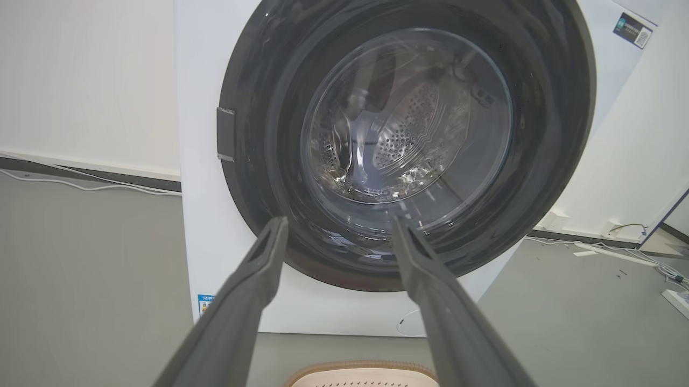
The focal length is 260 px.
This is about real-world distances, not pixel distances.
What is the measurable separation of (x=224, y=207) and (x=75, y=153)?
3.187 feet

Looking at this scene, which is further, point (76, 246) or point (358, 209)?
point (76, 246)

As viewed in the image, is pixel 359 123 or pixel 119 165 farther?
pixel 119 165

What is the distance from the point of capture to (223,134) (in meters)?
0.295

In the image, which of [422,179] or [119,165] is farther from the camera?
[119,165]

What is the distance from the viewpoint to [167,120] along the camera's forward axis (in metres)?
0.880

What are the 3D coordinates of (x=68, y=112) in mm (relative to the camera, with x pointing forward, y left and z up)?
(835, 922, 250)

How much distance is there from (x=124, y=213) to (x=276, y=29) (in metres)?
0.863

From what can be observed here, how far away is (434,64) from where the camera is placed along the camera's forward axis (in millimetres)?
319

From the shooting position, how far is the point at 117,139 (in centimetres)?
89.8

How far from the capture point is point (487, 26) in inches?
10.82

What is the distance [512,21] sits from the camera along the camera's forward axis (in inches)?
10.52

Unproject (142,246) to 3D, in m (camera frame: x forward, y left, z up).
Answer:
(0.703, 0.548, -0.165)

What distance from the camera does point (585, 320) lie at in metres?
0.764

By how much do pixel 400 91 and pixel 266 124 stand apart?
0.591 feet

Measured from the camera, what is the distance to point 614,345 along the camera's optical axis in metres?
0.696

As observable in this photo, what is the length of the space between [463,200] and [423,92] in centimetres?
18.8
